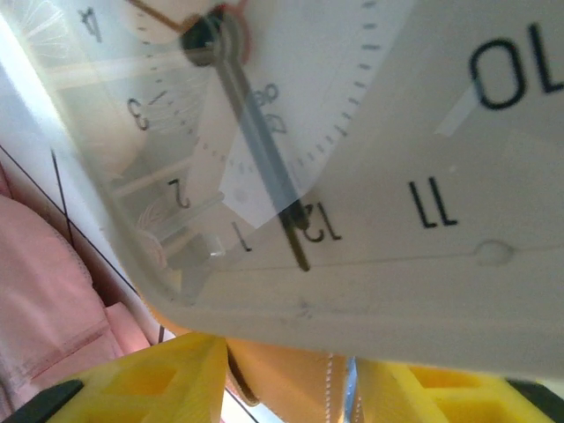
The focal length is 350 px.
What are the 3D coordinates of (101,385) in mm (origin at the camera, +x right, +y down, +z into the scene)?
(-33, 31, 63)

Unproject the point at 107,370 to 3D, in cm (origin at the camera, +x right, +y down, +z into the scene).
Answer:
(-3.4, 3.1, 6.8)

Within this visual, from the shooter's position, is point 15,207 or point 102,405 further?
point 15,207

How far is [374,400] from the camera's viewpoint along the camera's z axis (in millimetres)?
75

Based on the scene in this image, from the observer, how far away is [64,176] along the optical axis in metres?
0.197

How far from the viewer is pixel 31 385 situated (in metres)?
0.187

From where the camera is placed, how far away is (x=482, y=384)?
6.1cm

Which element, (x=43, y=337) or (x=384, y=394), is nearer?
(x=384, y=394)

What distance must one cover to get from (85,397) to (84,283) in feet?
0.590

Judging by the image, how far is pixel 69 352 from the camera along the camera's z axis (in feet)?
0.642

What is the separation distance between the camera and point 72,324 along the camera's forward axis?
0.202m

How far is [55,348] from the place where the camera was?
195 mm

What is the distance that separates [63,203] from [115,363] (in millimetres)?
187

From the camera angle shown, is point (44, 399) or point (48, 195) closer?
point (44, 399)

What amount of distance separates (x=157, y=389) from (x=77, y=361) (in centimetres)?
15.4

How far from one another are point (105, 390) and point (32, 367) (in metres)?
0.174

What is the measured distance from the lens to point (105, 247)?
20.9cm

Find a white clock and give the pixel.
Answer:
(397,132)
